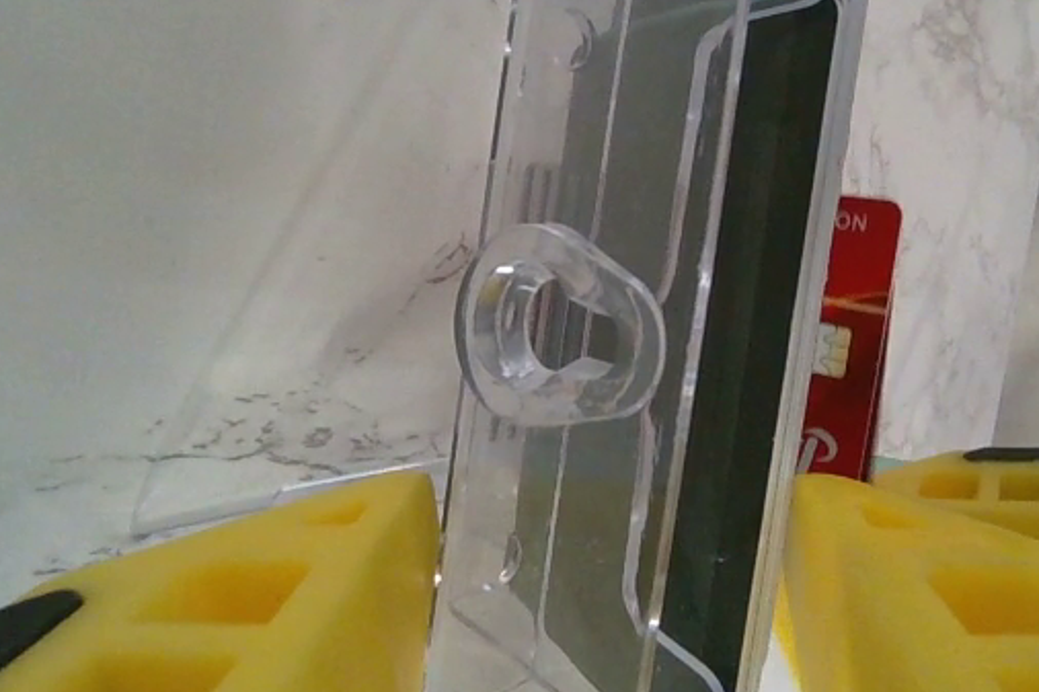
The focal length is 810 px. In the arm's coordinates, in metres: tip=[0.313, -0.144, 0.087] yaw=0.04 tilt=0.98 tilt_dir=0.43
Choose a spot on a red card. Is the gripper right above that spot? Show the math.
Red card: pixel (865, 243)
Spot straight below the gripper: (613, 516)
Offset right in the picture ≈ 0.035 m
Offset up in the picture ≈ 0.031 m
Picture right, in the arm's axes = (cos(yaw), sin(yaw)) = (cos(0.04), sin(0.04)) = (0.999, 0.040)
Picture up, in the arm's axes = (-sin(yaw), cos(yaw)) = (-0.040, 0.999)
Move = offset right × picture right + offset up × picture up = 0.035 × (0.999, 0.040) + 0.031 × (-0.040, 0.999) = (0.034, 0.032) m
Target = tip + move = (0.313, -0.144) + (0.034, 0.032) = (0.347, -0.112) m
Distance to move = √(0.034² + 0.032²) = 0.047 m
Lined up (within 0.02 m)? 0.047 ≥ 0.02, so no
